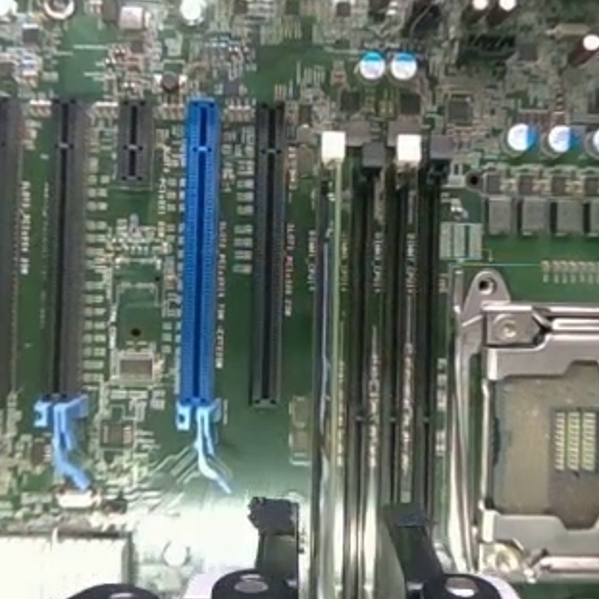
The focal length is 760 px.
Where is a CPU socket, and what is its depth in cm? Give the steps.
Position in the image: (580, 484)
Edges: (579, 579), (588, 306)
Size in the image = √((588 − 579)² + (579 − 306)²) = 273 px
Actual size ≈ 8.4 cm
Distance from the camera = focal length × actual size ÷ size in the image = 760 × 8.4 ÷ 273 = 23.4 cm
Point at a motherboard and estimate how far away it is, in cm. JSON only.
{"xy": [345, 243], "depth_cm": 23.6}
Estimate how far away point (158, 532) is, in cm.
23.3
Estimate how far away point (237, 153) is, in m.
0.238
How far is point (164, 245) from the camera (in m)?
0.237
